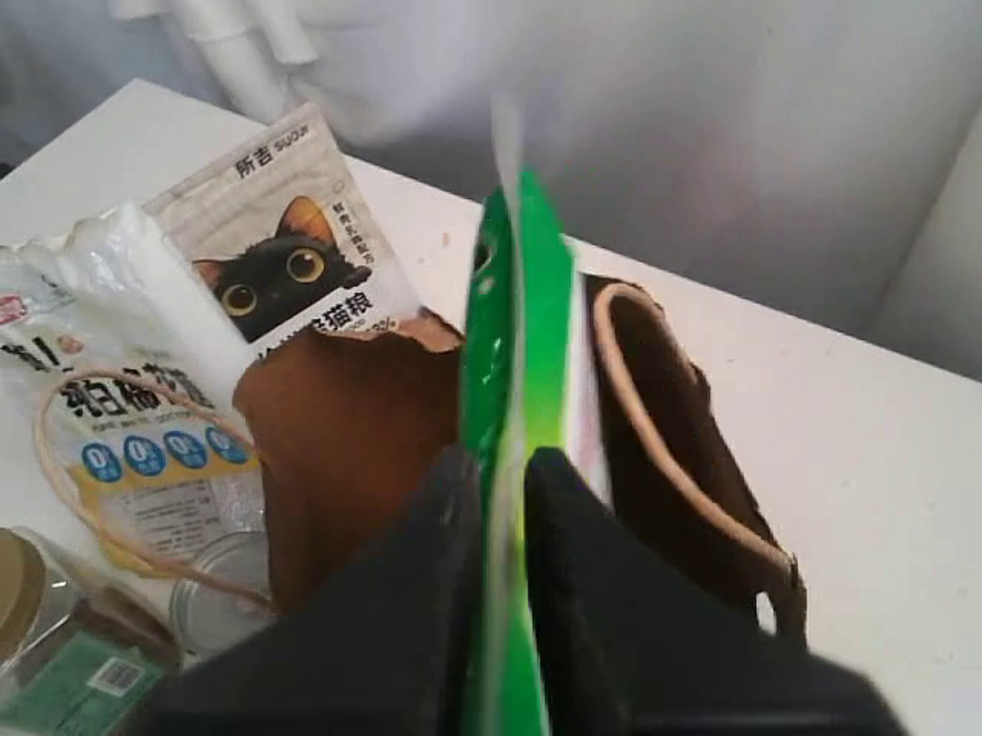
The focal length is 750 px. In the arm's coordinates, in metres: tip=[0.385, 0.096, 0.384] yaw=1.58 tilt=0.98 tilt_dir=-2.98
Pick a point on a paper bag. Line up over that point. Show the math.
Paper bag: at (346, 437)
Going straight down, the gripper lands: below the picture
Gap right in the picture ~ -0.113 m
Gap up in the picture ~ 0.131 m
Picture right, in the arm's axes = (cos(yaw), sin(yaw)) = (cos(1.58), sin(1.58)) = (-0.009, 1.000)
Picture up, in the arm's axes = (-sin(yaw), cos(yaw)) = (-1.000, -0.009)
Move = gap right * picture right + gap up * picture up = -0.113 * (-0.009, 1.000) + 0.131 * (-1.000, -0.009) = (-0.130, -0.114) m
Goal = tip + move = (0.385, 0.096) + (-0.130, -0.114) = (0.255, -0.018) m
Length of the move = sqrt((-0.130)**2 + (-0.114)**2) = 0.173 m
Lined up already (within 0.02 m)? 0.173 >= 0.02, so no
